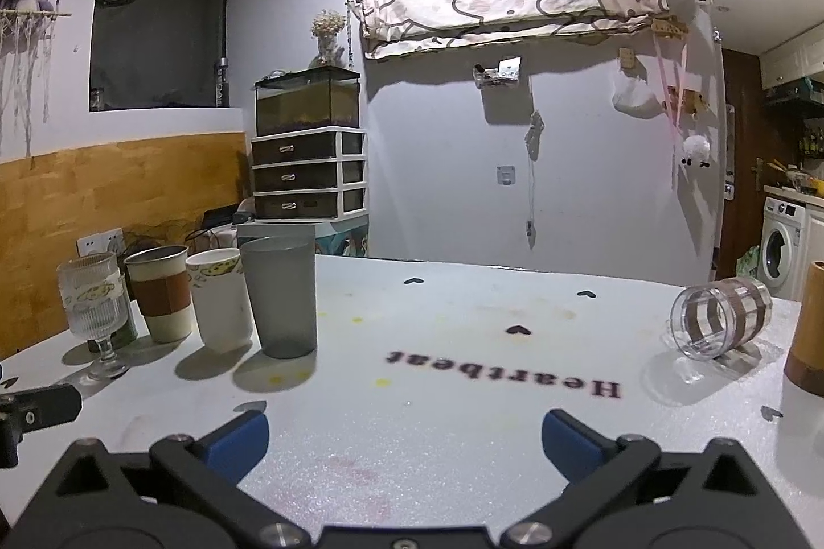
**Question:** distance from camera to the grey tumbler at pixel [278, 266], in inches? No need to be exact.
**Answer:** 14 inches

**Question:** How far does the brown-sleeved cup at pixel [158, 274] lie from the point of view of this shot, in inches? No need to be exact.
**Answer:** 16 inches

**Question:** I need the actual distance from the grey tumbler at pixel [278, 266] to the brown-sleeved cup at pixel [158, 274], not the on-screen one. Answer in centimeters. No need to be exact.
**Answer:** 16 centimeters

